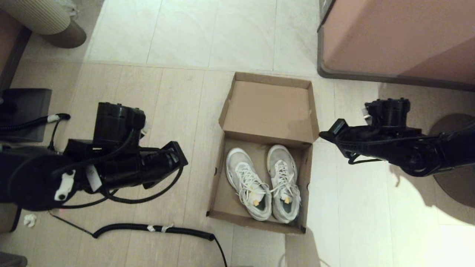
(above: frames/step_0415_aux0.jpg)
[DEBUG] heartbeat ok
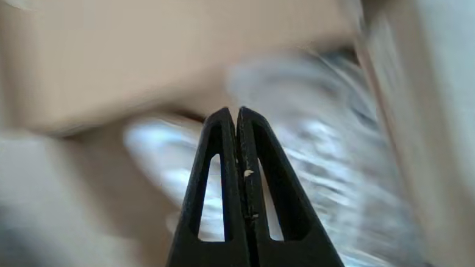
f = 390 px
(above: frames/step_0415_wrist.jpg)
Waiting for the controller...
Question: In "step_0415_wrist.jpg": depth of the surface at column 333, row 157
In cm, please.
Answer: 27.1

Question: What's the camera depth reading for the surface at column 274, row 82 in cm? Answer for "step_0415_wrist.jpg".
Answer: 26.3

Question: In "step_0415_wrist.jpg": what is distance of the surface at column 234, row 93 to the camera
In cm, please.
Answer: 27.4

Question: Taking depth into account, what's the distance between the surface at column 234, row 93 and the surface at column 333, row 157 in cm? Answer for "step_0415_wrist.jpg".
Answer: 8.0

